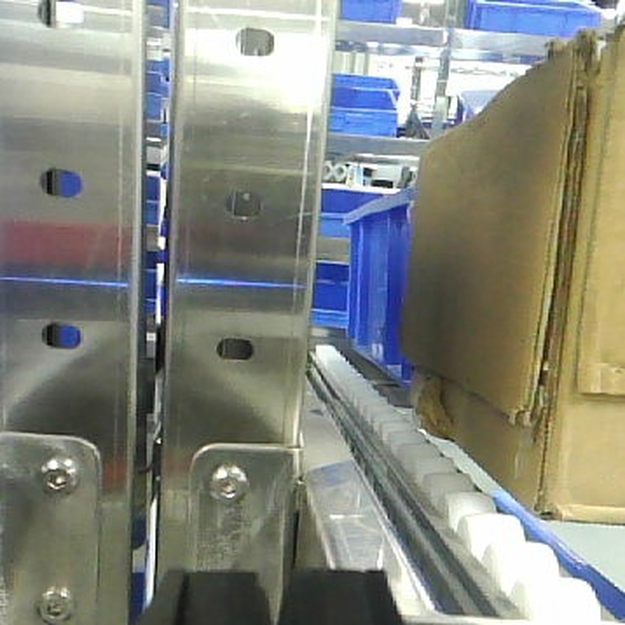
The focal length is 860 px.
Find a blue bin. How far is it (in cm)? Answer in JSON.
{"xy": [377, 226], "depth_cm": 91.3}
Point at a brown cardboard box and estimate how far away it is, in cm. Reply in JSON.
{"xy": [622, 306], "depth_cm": 32.3}
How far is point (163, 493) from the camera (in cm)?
28.6
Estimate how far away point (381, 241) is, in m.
0.888
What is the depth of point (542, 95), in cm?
34.6
